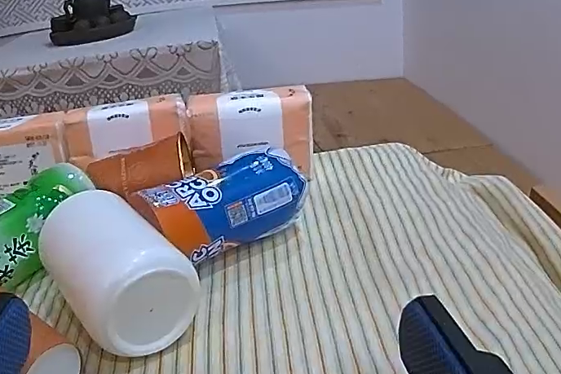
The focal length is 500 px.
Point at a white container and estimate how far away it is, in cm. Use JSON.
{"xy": [130, 287], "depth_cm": 25.3}
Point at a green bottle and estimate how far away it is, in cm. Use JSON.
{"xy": [4, 232], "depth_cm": 33.4}
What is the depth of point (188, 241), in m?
0.327
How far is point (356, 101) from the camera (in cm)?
163.2
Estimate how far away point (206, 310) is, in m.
0.317
